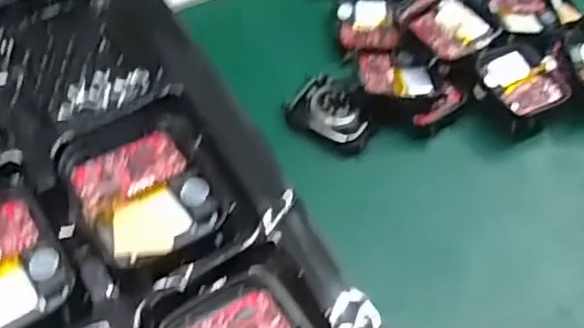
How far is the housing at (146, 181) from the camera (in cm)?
18.8
